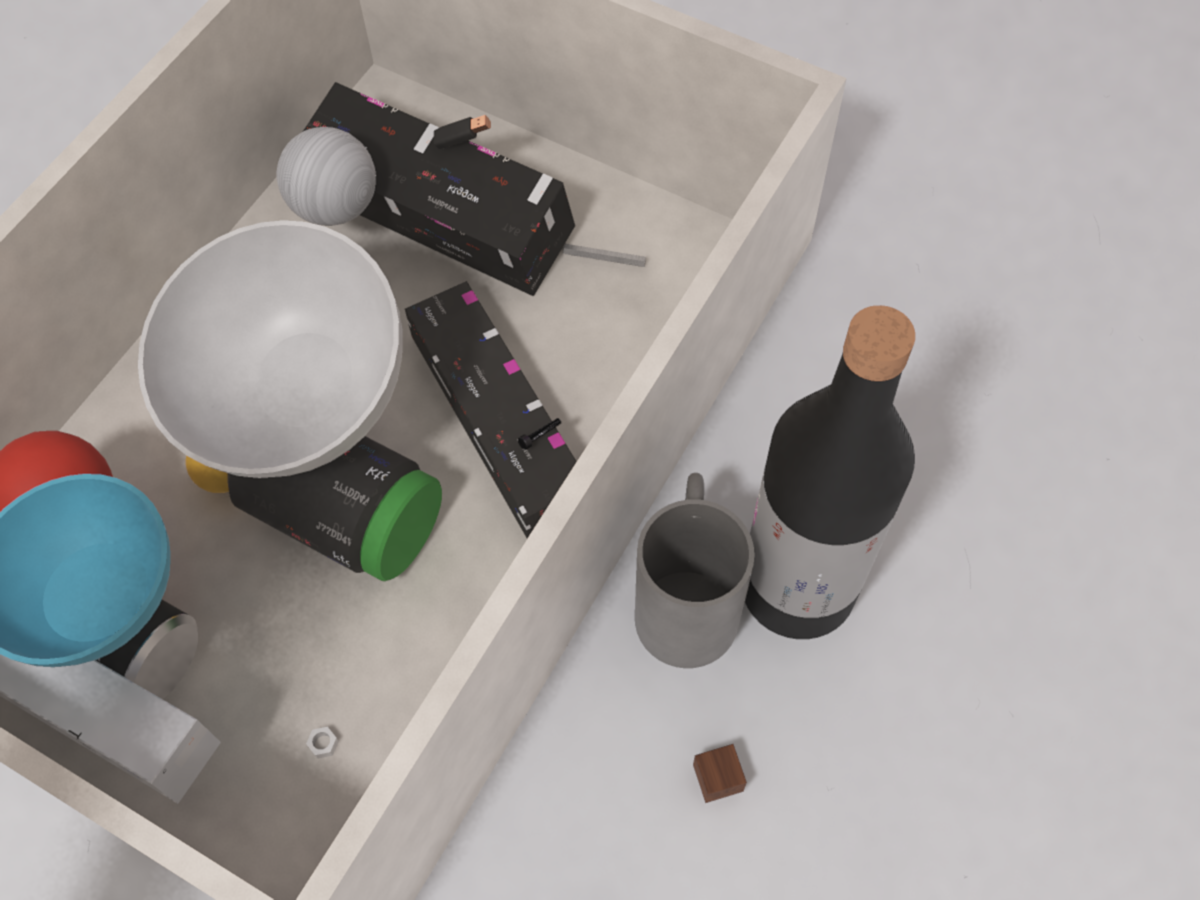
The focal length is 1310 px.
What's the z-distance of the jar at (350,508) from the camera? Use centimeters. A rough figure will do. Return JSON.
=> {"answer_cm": 80}
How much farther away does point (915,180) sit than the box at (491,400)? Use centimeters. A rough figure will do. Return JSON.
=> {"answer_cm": 13}
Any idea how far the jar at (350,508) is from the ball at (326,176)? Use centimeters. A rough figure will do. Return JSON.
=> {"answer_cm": 23}
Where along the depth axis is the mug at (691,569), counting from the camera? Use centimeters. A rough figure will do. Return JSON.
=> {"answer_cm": 85}
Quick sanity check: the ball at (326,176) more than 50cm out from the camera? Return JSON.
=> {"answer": true}
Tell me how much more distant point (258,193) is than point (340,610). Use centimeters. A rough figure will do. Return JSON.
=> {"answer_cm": 16}
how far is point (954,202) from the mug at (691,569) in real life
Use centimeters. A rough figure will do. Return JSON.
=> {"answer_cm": 37}
